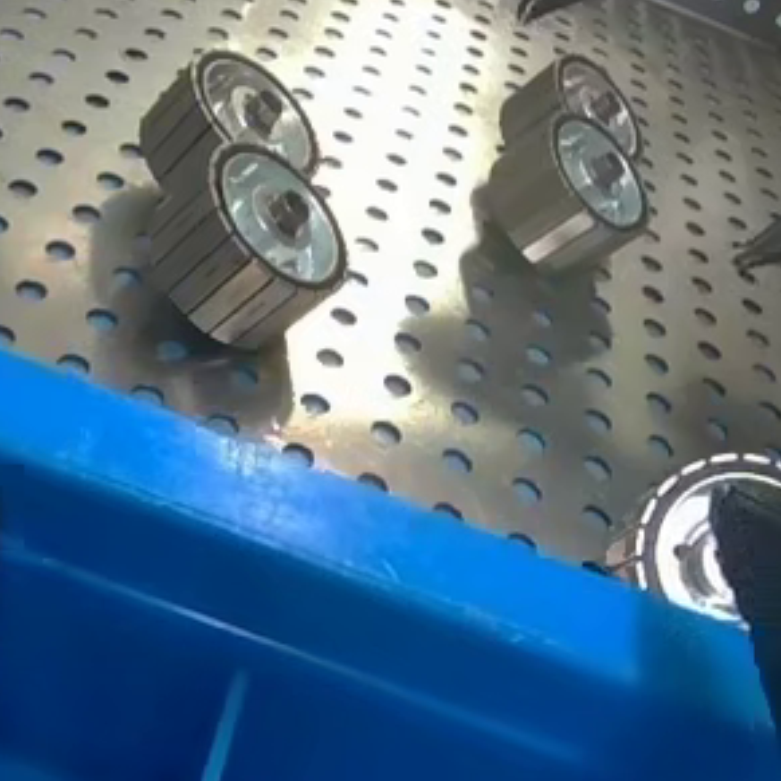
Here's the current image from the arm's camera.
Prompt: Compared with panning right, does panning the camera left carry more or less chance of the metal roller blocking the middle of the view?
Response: more

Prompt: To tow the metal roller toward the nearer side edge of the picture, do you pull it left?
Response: yes

